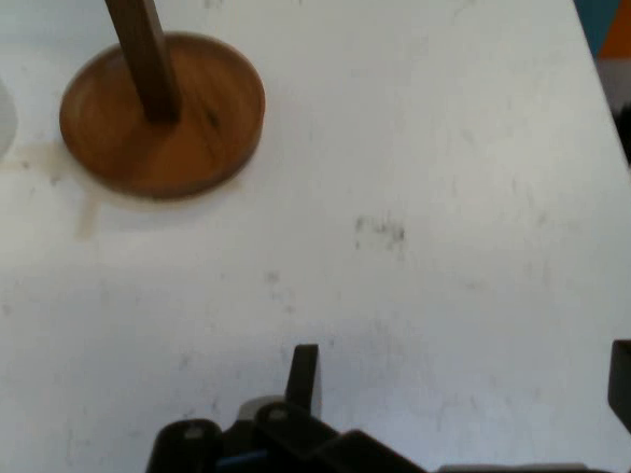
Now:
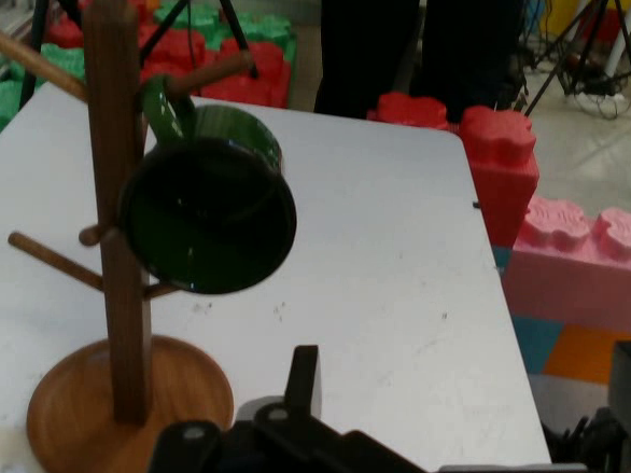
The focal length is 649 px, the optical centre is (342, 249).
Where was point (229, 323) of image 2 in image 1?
[246, 15]
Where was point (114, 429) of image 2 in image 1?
[149, 129]
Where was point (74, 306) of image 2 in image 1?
[80, 20]
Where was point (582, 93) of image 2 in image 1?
out of view
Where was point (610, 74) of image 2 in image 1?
out of view
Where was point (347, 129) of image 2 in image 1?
out of view
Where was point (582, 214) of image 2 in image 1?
out of view
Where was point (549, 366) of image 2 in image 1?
[607, 46]
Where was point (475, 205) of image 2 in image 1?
out of view
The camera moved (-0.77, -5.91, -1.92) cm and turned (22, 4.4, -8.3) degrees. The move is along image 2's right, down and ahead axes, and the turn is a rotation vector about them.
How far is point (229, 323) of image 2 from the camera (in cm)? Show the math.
In image 1: (246, 15)
Lens distortion: small
Corrected for the turn = (246, 15) rotated by (-22, -4.4, 8.3) degrees = (217, 258)
Parallax in y = 258 − 323 = -65 px
Pixels from centre = 258 − 249 = 9 px
Depth = (focal length × move down − pixels from centre × move ahead) ÷ parallax = (649 × (-5.91) − 9 × (-1.92)) ÷ (-65) = (-3835.59 − (-17.28)) ÷ (-65) = -3818.31 ÷ (-65) = 58.7 cm
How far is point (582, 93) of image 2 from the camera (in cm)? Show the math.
In image 1: out of view, so can't triangulate
Estimated depth ≈ 256.1 cm
